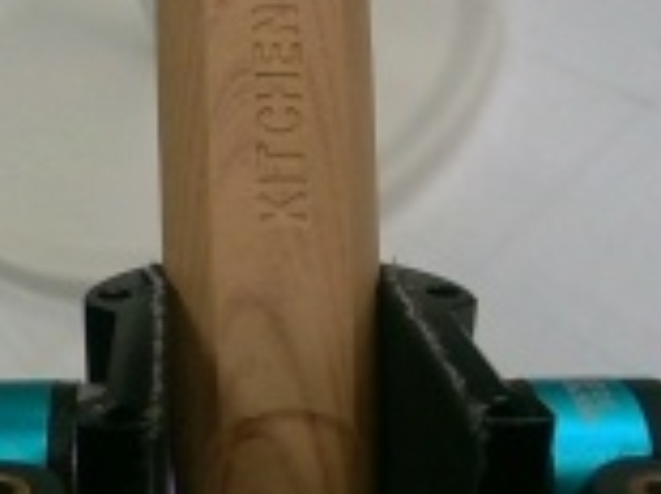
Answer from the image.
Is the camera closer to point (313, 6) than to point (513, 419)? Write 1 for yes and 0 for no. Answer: 0
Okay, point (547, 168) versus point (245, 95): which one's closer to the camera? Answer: point (245, 95)
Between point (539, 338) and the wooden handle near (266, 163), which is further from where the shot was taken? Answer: point (539, 338)
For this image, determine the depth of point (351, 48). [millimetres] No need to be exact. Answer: 111 mm
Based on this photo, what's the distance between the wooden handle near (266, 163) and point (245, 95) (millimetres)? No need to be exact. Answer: 9 mm
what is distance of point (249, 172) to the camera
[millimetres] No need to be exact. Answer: 101 mm
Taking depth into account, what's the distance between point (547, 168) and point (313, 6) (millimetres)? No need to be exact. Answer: 179 mm
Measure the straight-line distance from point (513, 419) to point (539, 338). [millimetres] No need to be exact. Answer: 174 mm
